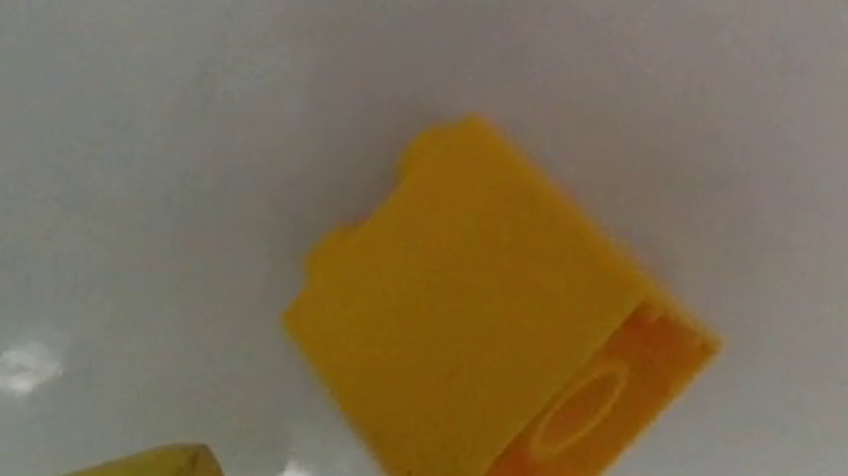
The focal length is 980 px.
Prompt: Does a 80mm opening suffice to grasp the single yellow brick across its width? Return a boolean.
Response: true

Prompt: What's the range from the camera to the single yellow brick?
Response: 94mm

